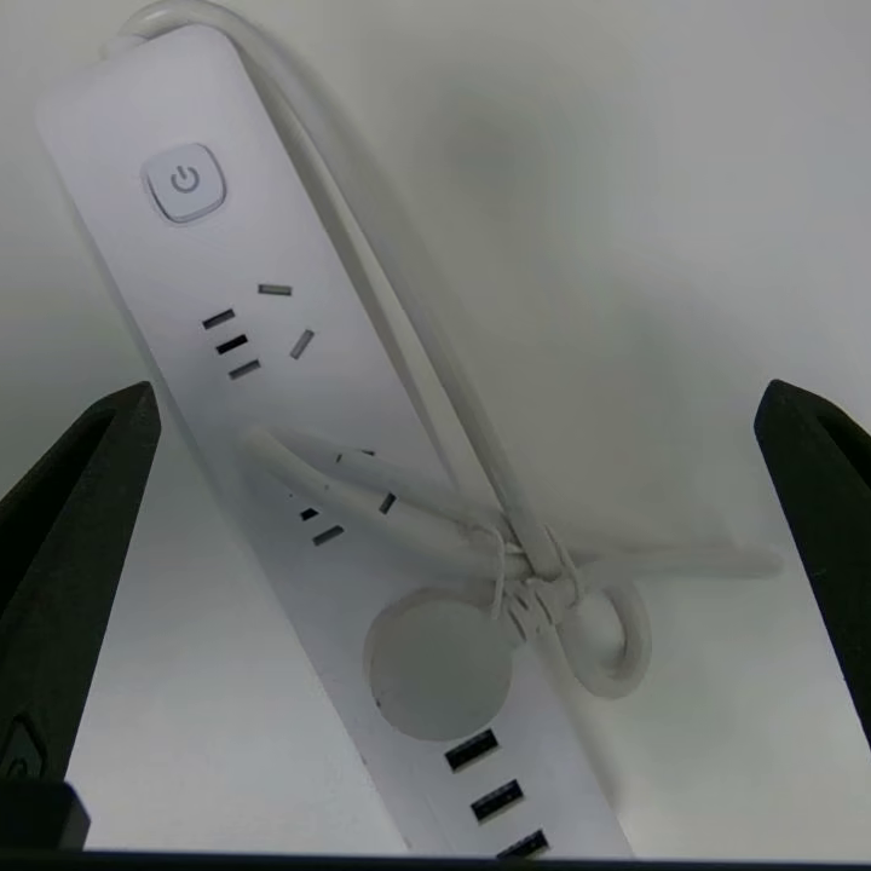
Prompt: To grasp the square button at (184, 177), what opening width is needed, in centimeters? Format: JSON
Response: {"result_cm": 1.6}

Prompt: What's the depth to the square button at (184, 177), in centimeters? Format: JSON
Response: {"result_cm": 17.8}

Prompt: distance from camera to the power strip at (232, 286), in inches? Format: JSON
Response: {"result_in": 7.1}

